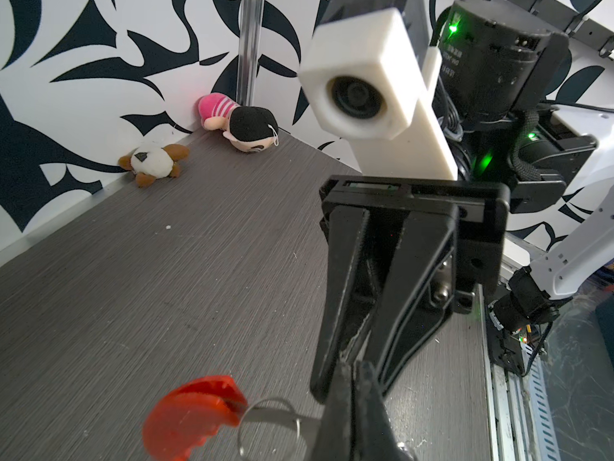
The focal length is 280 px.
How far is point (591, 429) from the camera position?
434 millimetres

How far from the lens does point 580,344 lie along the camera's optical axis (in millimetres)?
546

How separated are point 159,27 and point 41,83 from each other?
0.656ft

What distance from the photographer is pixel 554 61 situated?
138mm

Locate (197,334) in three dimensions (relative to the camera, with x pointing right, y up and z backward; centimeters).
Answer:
(-14.4, -13.2, -41.2)

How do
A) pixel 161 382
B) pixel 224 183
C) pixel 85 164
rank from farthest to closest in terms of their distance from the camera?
pixel 224 183
pixel 85 164
pixel 161 382

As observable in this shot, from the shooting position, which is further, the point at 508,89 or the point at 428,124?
the point at 508,89

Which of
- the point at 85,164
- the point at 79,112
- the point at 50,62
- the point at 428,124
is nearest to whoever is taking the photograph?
the point at 428,124

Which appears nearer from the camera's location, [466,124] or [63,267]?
[466,124]

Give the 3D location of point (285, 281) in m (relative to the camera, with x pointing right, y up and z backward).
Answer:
(-0.032, -0.081, -0.491)

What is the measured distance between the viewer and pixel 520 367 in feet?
1.545

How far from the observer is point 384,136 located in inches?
3.86

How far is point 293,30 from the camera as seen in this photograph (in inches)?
26.20

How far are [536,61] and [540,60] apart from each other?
11mm

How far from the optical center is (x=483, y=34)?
0.128 metres

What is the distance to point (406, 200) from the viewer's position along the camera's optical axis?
0.421 ft

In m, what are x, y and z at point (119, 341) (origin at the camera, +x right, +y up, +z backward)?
(-0.227, -0.127, -0.392)

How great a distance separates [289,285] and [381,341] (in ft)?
1.284

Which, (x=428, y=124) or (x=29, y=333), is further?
(x=29, y=333)

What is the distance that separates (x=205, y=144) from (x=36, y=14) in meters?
0.306

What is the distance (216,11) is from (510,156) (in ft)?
2.142

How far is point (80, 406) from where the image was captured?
1.142ft

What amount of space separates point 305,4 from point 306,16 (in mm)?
21
